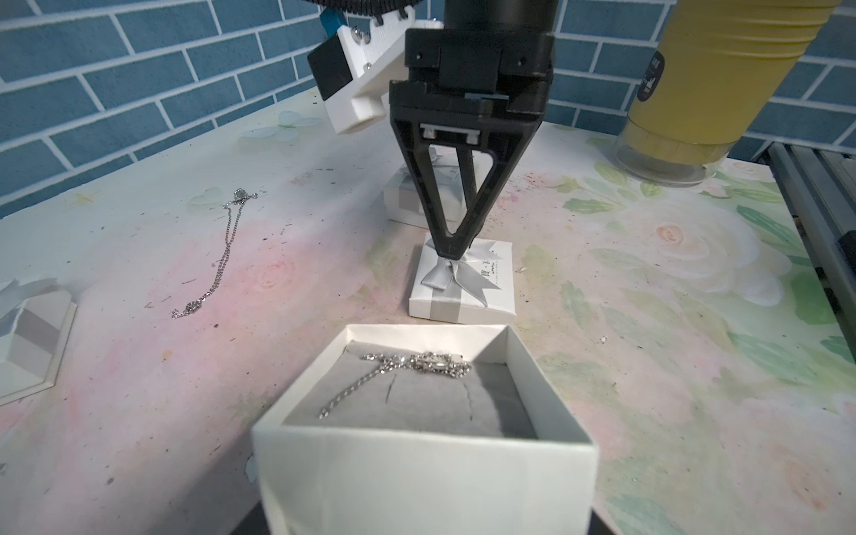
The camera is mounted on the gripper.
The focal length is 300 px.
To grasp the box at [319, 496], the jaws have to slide left.
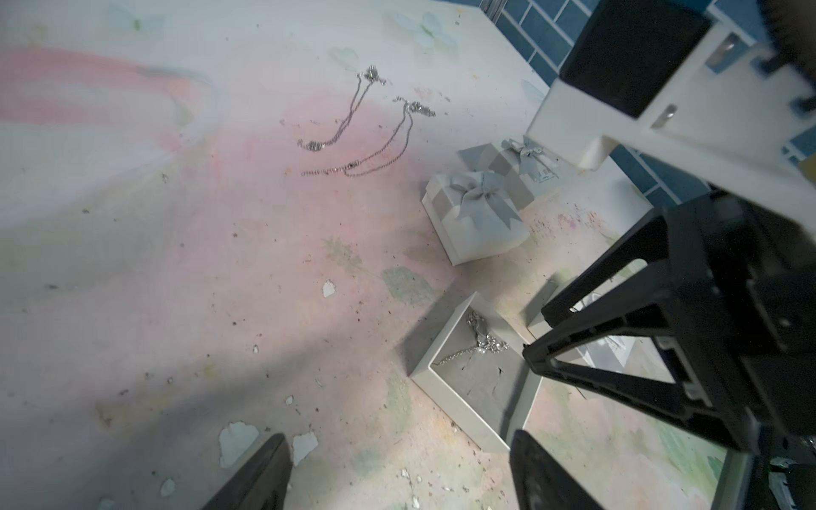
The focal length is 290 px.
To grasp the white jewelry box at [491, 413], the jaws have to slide right.
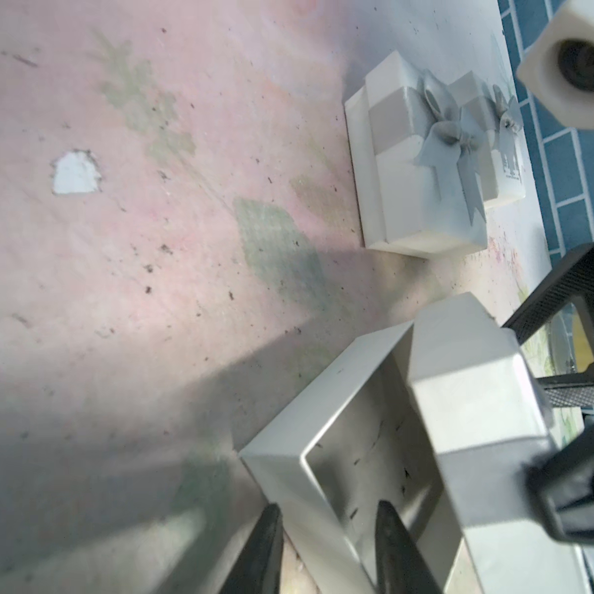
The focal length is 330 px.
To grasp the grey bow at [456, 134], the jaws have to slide right.
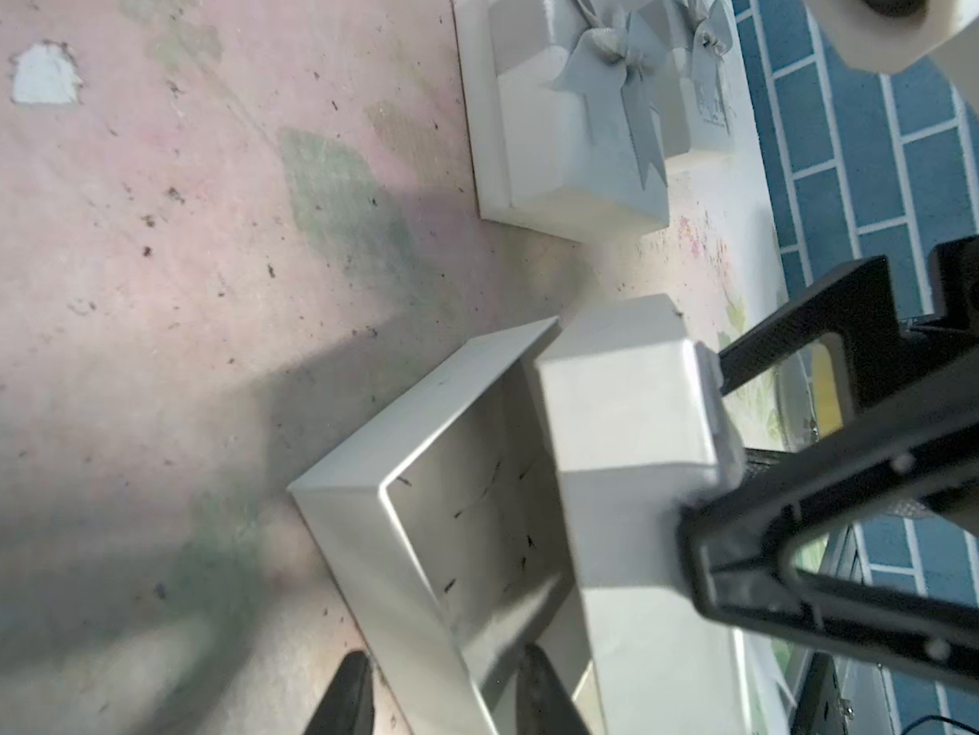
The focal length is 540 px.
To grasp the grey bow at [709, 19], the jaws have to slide right.
